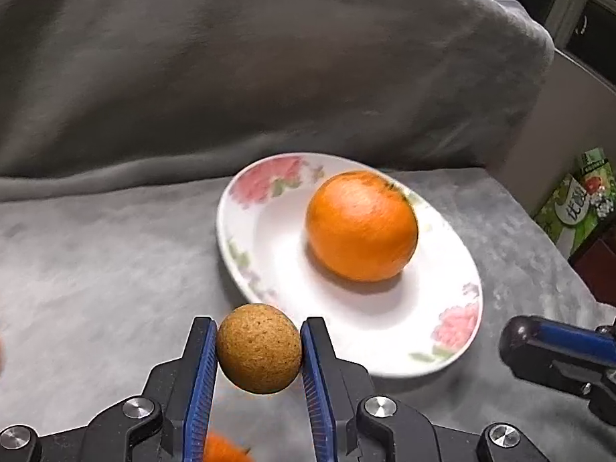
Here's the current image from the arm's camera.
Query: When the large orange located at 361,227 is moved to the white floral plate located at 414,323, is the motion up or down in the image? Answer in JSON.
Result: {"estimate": "down"}
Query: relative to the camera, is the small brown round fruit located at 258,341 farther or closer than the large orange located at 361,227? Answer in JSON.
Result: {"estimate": "closer"}
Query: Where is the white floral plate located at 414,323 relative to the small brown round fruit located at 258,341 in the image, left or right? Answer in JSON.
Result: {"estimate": "right"}
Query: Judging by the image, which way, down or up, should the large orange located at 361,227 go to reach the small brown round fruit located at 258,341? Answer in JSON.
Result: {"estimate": "down"}
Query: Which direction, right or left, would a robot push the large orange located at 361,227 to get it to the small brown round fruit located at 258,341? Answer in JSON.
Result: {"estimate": "left"}
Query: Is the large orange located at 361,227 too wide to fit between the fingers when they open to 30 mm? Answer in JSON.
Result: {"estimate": true}
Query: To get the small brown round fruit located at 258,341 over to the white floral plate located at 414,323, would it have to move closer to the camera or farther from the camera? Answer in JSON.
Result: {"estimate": "farther"}
